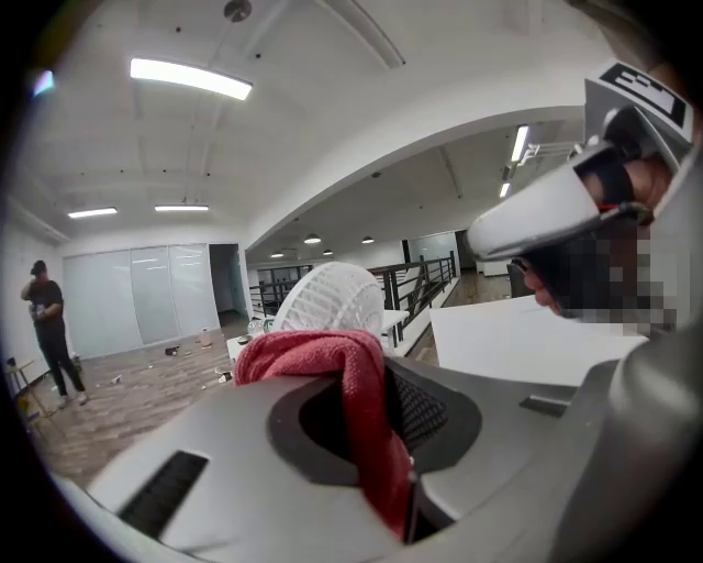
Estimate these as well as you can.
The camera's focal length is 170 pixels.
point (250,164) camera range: 9 feet
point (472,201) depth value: 16 feet
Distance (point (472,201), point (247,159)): 21 feet
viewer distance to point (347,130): 6 feet
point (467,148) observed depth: 9 feet
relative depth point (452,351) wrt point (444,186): -13 feet
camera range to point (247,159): 8 feet
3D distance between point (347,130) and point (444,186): 13 feet
